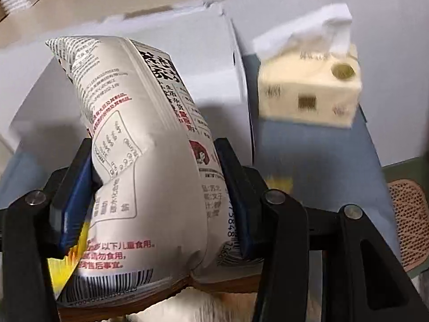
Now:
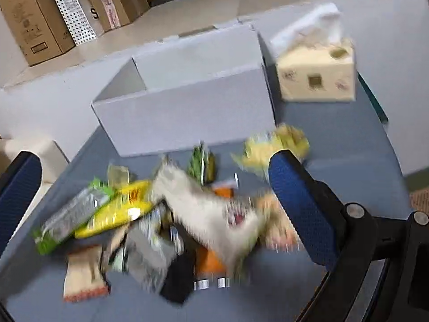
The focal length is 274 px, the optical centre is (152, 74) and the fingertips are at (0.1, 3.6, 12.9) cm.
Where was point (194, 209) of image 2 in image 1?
[153, 314]
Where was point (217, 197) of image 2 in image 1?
[181, 297]
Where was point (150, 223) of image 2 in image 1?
out of view
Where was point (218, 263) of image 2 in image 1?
out of view
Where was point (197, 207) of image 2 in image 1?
[156, 312]
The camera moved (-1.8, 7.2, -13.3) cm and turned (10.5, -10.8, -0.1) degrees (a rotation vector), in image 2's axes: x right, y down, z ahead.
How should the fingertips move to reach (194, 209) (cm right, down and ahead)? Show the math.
Match in image 1: (153, 314)
Lens distortion: too large to triangulate
Depth: about 24.6 cm
Right of the camera: about 4.2 cm
Down from the camera: about 13.4 cm
Offset = (right, down, depth) - fingertips = (4.2, 13.4, 24.6) - (0.1, 3.6, 12.9) = (4.1, 9.8, 11.7) cm
Between the fingers? no
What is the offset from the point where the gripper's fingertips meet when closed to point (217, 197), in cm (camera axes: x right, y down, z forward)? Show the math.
Match in image 1: (181, 297)
Lens distortion: too large to triangulate
Depth: about 25.2 cm
Right of the camera: about 6.6 cm
Down from the camera: about 12.4 cm
Offset = (right, down, depth) - fingertips = (6.6, 12.4, 25.2) - (0.1, 3.6, 12.9) = (6.5, 8.8, 12.3) cm
Between the fingers? no
